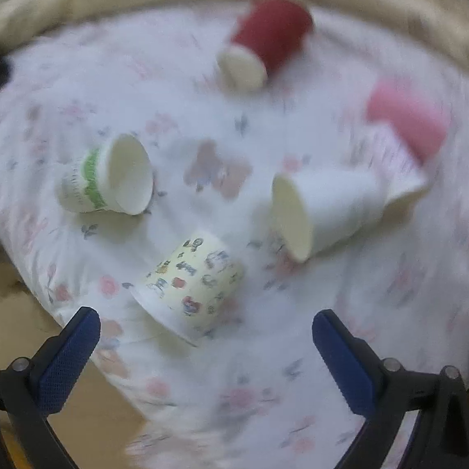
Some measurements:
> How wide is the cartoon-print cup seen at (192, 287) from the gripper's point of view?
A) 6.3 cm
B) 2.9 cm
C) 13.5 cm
A
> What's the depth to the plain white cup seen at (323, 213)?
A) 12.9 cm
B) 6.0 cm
A
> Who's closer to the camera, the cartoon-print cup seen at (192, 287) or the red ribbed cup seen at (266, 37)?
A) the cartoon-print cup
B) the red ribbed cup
A
